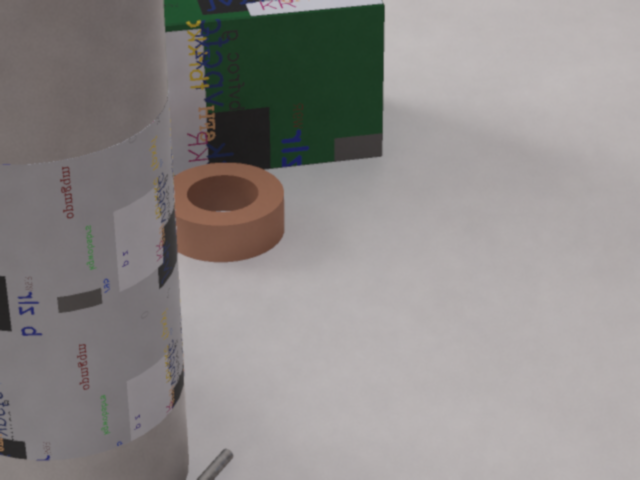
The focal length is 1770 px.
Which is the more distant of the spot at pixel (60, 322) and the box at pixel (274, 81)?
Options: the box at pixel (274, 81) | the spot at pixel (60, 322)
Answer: the box at pixel (274, 81)
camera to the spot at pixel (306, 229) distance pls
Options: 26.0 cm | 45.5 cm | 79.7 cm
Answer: 79.7 cm
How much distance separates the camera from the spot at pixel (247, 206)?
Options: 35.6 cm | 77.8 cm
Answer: 77.8 cm
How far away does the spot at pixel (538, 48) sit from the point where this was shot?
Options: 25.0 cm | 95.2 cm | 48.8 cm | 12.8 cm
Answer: 95.2 cm
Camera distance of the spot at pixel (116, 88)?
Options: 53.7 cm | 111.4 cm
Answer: 53.7 cm
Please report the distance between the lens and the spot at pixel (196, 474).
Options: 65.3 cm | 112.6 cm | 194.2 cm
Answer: 65.3 cm
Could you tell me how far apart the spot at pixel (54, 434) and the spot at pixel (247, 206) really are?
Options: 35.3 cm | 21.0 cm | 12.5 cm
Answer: 21.0 cm
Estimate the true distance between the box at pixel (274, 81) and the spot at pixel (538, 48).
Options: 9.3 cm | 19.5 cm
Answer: 19.5 cm
